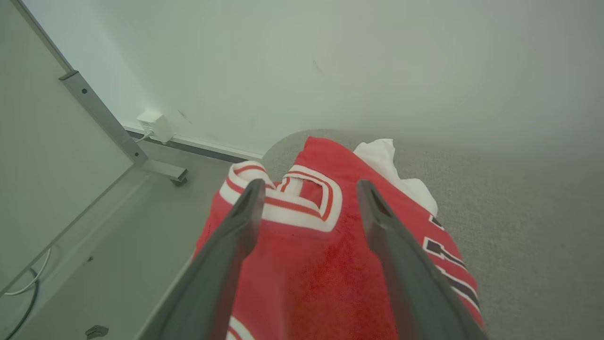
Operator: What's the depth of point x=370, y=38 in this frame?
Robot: 34.9 centimeters.
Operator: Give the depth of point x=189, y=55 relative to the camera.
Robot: 47.7 centimeters.
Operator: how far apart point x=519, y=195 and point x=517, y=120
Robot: 20.7 centimeters.
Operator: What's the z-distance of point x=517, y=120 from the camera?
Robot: 35.3 centimeters.
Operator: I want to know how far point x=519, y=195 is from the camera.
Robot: 22.9 centimeters.
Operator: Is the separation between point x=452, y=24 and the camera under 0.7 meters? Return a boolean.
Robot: True
